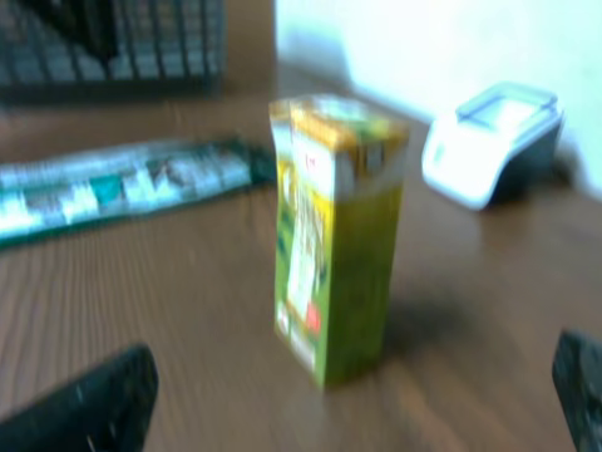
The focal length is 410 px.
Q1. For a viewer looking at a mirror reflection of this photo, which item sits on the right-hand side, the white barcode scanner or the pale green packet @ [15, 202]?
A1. the pale green packet

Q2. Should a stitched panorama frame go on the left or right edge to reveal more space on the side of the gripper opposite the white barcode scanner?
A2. left

